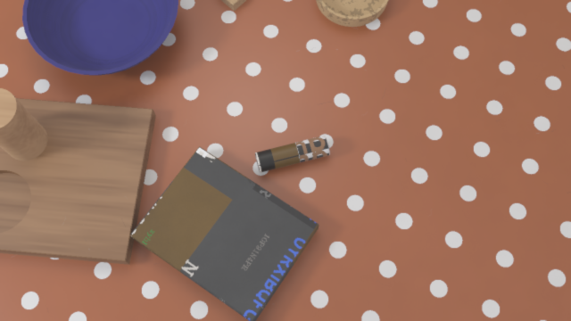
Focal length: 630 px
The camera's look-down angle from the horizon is 70 degrees.
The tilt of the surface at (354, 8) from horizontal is 0 degrees.
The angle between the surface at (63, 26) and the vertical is 60 degrees.
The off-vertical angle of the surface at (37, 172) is 90 degrees.
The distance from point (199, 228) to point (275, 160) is 68 mm.
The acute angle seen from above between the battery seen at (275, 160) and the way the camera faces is 76 degrees.
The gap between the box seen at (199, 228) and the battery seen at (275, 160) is 9 mm.
